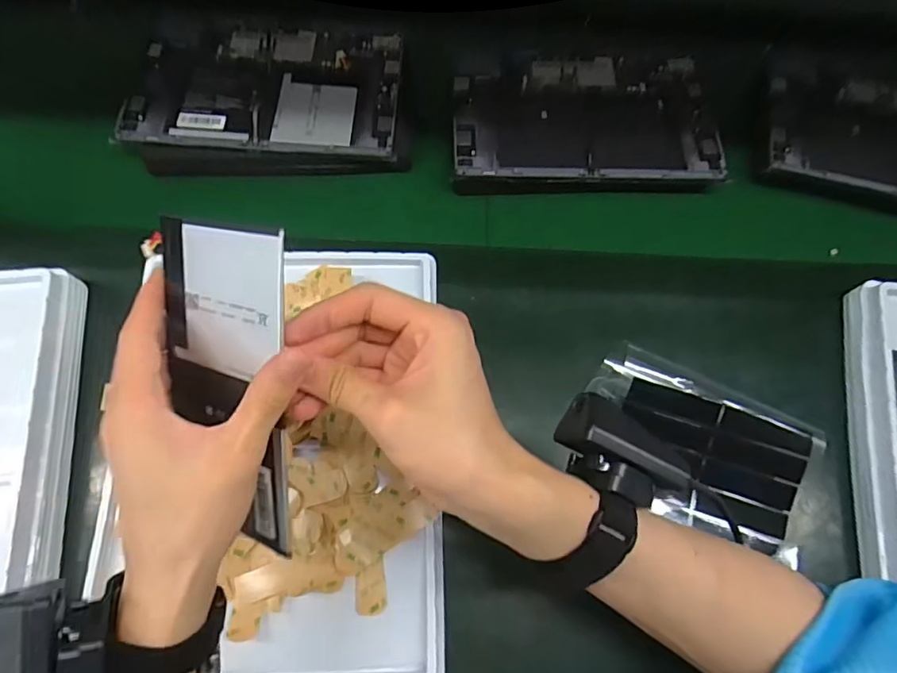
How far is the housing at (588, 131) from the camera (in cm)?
51.6
